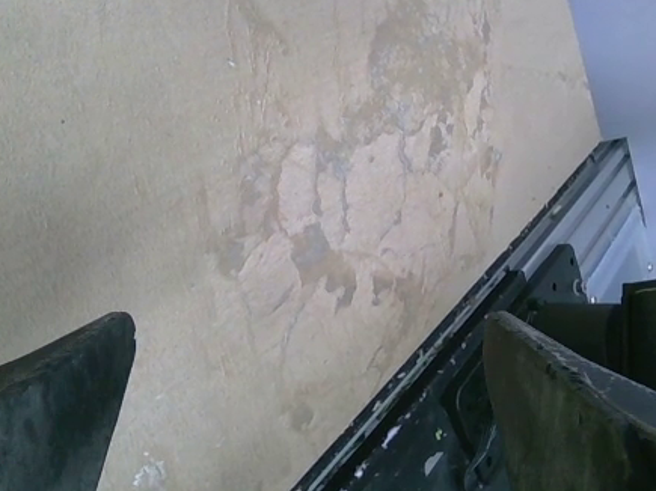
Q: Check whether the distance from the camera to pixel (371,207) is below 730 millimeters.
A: Yes
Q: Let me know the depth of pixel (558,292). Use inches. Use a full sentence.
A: The z-distance from the camera to pixel (558,292) is 17.3 inches.
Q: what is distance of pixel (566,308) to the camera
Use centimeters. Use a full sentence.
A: The z-distance from the camera to pixel (566,308) is 38.3 centimeters.
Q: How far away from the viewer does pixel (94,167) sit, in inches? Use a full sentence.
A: The camera sees pixel (94,167) at a depth of 8.1 inches.
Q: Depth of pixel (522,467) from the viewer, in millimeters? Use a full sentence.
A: The camera sees pixel (522,467) at a depth of 119 millimeters.
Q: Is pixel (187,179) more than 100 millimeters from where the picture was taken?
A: Yes
